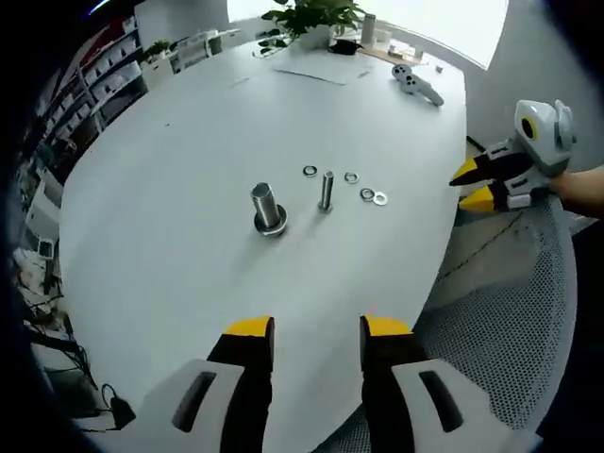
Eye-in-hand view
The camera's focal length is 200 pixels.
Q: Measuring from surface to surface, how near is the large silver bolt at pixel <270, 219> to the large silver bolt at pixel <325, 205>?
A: Approx. 3.8 cm.
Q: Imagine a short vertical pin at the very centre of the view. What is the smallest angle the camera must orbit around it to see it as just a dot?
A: Approx. 26°.
